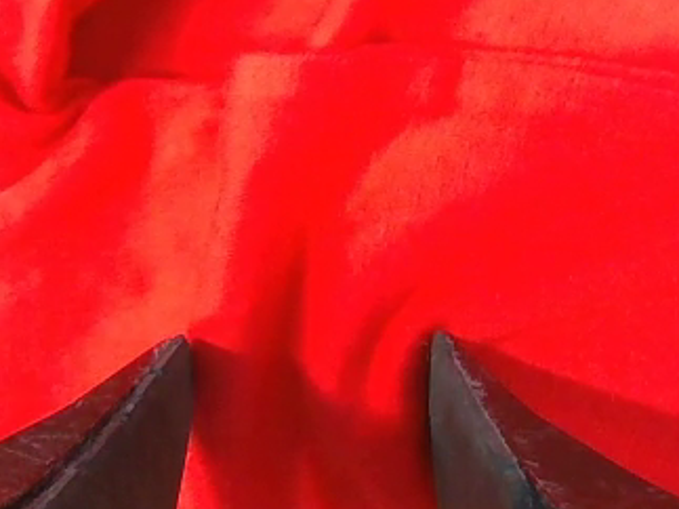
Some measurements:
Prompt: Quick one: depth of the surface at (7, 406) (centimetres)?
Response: 17.3 centimeters.

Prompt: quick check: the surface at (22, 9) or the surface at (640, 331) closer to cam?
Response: The surface at (640, 331).

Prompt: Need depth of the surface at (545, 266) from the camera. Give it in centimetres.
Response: 13.4 centimeters.

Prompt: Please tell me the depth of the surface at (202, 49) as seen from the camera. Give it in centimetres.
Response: 15.3 centimeters.

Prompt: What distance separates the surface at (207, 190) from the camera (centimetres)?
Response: 15.6 centimeters.

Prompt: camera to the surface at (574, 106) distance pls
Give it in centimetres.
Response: 12.8 centimeters.

